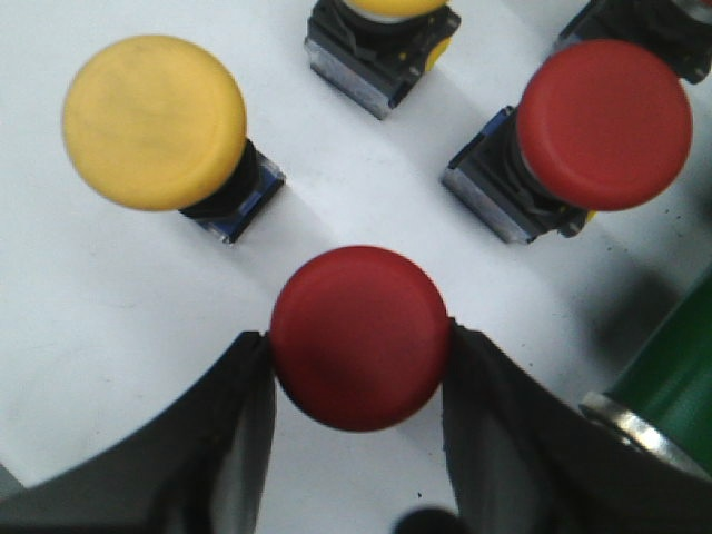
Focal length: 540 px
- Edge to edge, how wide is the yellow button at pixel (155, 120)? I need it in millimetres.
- approximately 38 mm
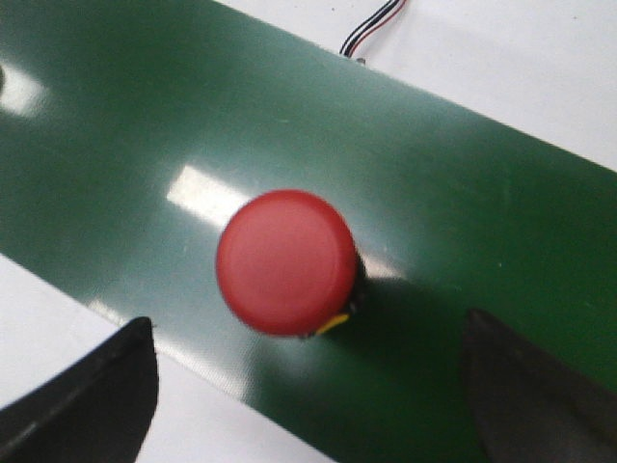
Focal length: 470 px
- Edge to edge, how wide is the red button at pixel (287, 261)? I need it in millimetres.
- approximately 37 mm
